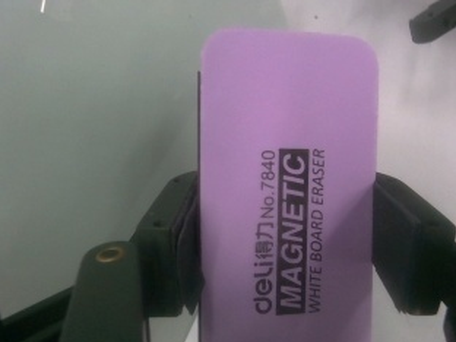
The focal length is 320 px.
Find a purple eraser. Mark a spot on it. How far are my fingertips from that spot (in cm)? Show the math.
Where the fingertips would meet: at (278, 196), depth ≈ 11.4 cm
Purple eraser: at (288, 86), depth ≈ 8.2 cm
Ahead = object depth − fingertip depth = 8.2 − 11.4 = -3.2 cm
Right of the fingertips ≈ 0.0 cm
Down from the fingertips ≈ -3.0 cm
Total distance = √(ahead² + right² + down²) = √((-3.2)² + 0.0² + (-3.0)²) = 4.4 cm
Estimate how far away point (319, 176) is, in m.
0.080
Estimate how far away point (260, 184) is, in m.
0.078
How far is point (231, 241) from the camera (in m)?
0.076
